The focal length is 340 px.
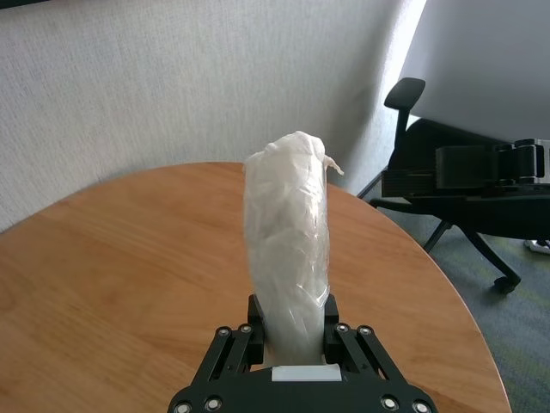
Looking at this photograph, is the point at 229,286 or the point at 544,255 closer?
the point at 229,286

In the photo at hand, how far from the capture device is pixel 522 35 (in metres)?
0.944

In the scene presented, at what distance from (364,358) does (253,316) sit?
5.4cm

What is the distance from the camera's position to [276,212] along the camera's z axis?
0.158 metres

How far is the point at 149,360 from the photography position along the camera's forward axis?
31.7cm

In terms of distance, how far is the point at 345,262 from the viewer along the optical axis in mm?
395

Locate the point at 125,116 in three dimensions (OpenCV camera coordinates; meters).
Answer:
(-0.217, -0.139, 0.501)

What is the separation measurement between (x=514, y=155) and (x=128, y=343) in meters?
0.343

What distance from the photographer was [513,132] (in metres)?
1.073

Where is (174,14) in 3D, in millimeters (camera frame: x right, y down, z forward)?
(-141, -285, 487)

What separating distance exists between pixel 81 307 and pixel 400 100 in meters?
1.015

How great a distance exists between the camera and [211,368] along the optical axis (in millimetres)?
124

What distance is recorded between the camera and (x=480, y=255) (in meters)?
1.418

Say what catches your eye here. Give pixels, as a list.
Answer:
- black office chair (430, 163)

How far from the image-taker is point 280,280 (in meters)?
0.152

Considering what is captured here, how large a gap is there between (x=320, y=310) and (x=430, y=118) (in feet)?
4.108

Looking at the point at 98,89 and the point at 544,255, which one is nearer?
the point at 98,89

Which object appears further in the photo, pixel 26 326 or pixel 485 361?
pixel 26 326
